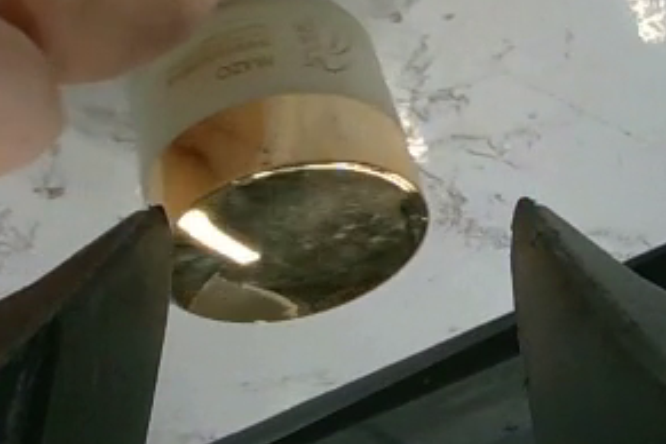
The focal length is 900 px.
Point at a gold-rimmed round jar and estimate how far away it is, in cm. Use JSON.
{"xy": [278, 165], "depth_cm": 15.6}
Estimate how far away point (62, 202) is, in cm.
22.2
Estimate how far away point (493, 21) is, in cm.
21.0
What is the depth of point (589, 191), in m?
0.28
